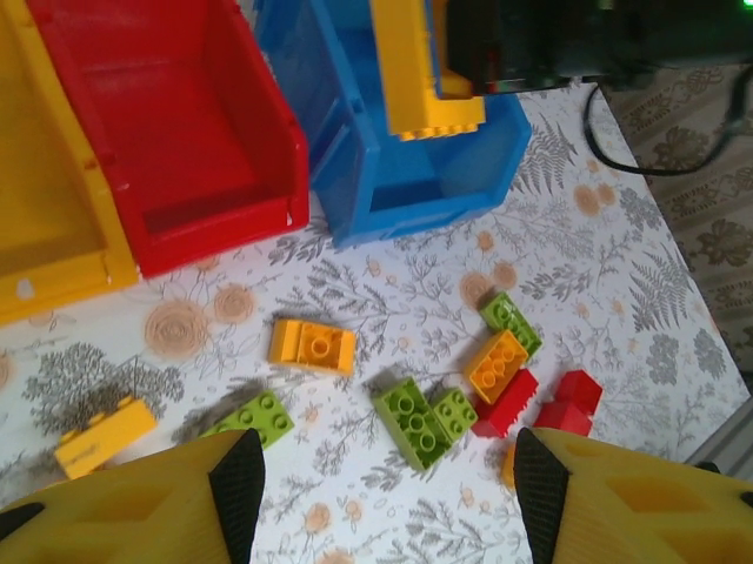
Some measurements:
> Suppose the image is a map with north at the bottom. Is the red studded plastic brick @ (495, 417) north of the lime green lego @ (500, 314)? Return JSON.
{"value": "yes"}
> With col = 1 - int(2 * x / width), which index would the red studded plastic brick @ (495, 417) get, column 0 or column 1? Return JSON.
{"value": "column 0"}
